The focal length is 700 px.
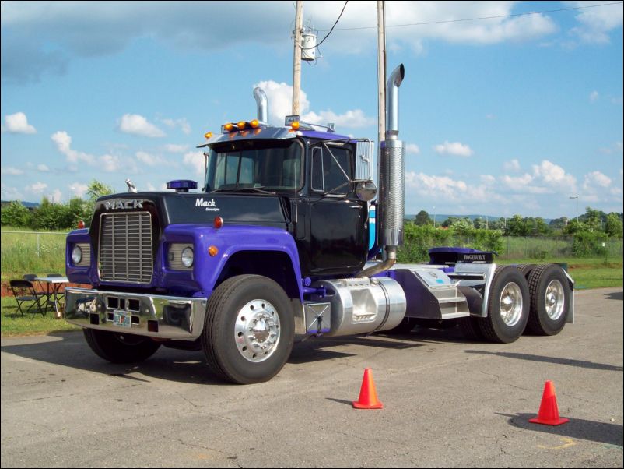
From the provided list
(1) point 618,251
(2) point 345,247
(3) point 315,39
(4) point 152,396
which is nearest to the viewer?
(1) point 618,251

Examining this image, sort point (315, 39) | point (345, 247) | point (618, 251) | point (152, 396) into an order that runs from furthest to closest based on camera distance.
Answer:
1. point (315, 39)
2. point (345, 247)
3. point (152, 396)
4. point (618, 251)

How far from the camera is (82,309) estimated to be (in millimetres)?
7730

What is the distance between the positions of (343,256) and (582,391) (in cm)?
325

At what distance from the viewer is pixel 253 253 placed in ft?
25.7

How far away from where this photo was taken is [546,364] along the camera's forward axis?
857cm

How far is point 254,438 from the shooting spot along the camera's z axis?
5309 millimetres

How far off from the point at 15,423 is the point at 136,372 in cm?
252

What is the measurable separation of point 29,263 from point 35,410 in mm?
10099

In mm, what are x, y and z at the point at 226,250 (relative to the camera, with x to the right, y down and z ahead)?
(-880, 163, 7191)

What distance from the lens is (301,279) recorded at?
27.4ft

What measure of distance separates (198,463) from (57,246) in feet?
39.9

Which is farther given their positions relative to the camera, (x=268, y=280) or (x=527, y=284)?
(x=527, y=284)

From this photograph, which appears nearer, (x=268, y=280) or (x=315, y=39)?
(x=268, y=280)

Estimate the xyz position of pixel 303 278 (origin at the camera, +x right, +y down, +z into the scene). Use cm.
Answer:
(-11, 54, 862)

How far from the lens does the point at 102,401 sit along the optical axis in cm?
652

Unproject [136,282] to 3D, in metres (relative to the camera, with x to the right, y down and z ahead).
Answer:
(-1.89, 0.51, 7.55)

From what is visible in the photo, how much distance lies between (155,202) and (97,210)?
3.43 feet

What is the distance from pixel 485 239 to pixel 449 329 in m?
1.72

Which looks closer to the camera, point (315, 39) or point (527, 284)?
point (527, 284)

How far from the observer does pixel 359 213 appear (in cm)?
916

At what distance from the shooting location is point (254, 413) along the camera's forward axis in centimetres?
611

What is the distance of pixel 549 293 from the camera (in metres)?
11.4
